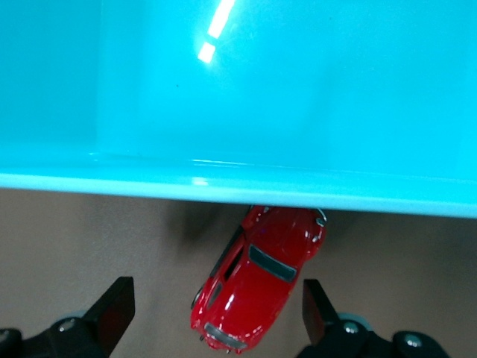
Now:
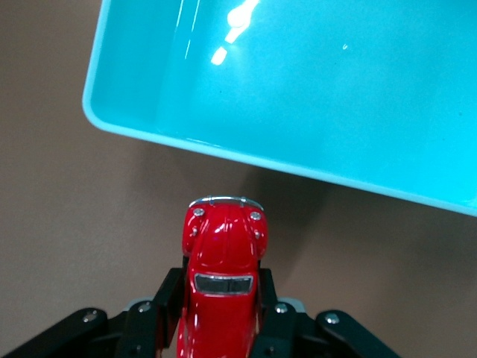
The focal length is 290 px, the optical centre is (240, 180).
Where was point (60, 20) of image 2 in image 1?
out of view
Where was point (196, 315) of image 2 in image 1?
moved
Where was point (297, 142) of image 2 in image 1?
[295, 132]
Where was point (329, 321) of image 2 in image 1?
on the gripper
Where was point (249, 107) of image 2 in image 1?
[222, 95]
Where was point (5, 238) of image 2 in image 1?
out of view
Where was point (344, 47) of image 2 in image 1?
out of view
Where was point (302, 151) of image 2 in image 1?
[304, 144]
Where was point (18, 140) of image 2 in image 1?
out of view
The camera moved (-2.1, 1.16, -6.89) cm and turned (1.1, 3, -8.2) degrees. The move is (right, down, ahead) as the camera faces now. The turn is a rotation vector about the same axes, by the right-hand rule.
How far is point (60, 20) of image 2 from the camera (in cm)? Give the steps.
Match in image 1: out of view, so can't triangulate
Estimated depth: about 24.0 cm
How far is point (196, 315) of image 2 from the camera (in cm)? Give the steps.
Match in image 1: it moved, so can't triangulate
Estimated depth: about 13.1 cm
